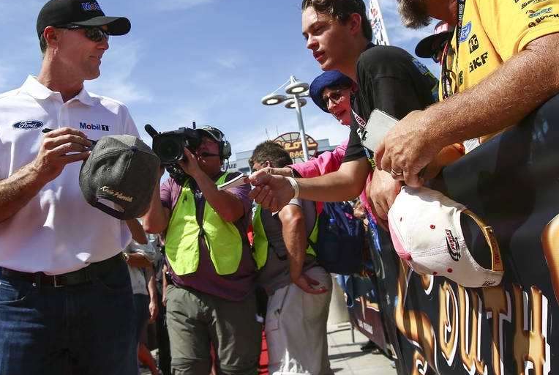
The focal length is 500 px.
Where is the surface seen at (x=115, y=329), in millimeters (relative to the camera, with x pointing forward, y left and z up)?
(1877, 614, -530)

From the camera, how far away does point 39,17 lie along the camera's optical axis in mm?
2054

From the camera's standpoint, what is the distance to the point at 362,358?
6006mm

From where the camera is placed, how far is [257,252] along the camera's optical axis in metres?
3.33

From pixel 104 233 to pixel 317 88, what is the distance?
1.75m

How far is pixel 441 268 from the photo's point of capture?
3.67ft

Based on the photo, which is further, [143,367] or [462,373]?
[143,367]

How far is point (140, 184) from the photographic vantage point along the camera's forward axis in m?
1.73

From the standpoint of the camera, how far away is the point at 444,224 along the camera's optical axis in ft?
3.58

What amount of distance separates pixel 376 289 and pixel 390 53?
194cm

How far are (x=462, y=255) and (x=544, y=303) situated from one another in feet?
0.59

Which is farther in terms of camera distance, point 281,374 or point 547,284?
point 281,374

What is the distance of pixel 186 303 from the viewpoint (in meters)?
3.06

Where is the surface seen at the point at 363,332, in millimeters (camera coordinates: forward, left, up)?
(5796, -977, -1691)

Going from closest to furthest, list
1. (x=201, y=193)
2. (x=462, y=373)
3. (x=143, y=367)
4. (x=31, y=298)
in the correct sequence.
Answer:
1. (x=462, y=373)
2. (x=31, y=298)
3. (x=201, y=193)
4. (x=143, y=367)

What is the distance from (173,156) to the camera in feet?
8.87

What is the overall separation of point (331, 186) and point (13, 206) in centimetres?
134

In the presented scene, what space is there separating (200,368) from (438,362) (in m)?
1.77

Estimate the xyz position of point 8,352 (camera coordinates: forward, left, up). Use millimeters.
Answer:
(1703, 916, -557)

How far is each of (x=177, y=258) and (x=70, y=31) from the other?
1.56m

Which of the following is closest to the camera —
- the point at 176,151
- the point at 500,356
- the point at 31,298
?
the point at 500,356

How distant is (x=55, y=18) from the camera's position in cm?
201
